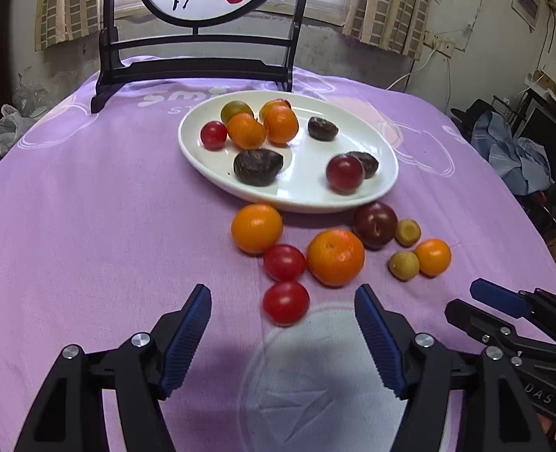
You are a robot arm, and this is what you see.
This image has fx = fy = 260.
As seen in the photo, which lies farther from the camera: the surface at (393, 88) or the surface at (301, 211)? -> The surface at (393, 88)
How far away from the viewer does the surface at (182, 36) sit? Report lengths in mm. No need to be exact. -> 333 mm
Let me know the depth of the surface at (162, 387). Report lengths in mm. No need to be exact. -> 59 mm
